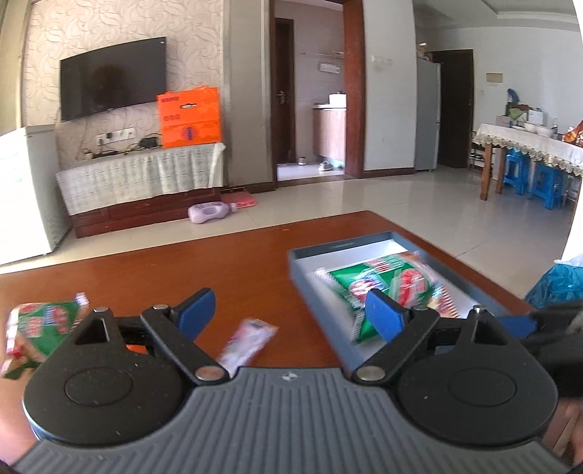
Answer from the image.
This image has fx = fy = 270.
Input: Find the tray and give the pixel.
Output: <364, 252>
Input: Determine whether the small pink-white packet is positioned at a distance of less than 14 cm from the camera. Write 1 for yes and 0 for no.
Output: 0
